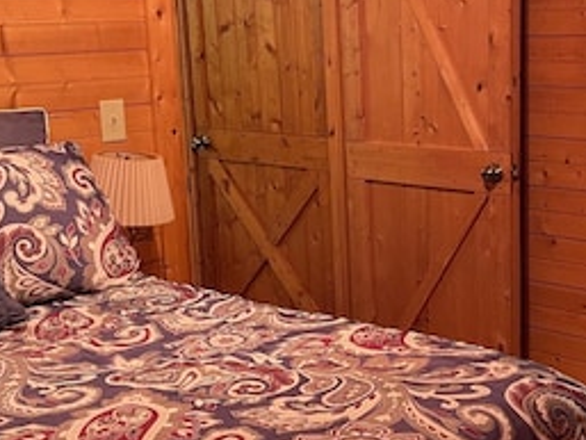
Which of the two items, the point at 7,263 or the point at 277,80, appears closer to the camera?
the point at 7,263

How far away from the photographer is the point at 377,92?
393 cm

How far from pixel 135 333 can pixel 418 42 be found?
1853 millimetres

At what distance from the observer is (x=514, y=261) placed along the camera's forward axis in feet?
11.8

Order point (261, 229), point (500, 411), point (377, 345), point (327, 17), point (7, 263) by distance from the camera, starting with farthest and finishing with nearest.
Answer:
point (261, 229), point (327, 17), point (7, 263), point (377, 345), point (500, 411)

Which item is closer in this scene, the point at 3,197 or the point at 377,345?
the point at 377,345

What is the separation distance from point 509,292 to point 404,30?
1.02 metres

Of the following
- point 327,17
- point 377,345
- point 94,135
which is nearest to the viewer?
point 377,345

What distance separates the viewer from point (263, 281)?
16.1ft

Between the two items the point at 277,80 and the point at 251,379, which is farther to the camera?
the point at 277,80

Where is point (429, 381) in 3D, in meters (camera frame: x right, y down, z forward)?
(0.24, 0.29, 1.86)

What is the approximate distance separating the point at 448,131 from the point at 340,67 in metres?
0.57

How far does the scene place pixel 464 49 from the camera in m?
3.61

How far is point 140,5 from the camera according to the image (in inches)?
135

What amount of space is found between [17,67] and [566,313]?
6.47 feet

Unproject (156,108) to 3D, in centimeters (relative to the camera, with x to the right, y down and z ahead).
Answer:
(-44, -37, 350)

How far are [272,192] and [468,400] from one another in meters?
3.05

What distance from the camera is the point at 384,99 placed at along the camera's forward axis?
3912 mm

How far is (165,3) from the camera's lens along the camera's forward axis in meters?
3.48

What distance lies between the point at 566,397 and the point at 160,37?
6.85ft

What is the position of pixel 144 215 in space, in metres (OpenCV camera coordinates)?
(-0.43, -0.01, 3.19)

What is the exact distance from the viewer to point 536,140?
11.7ft

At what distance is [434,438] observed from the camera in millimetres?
1645
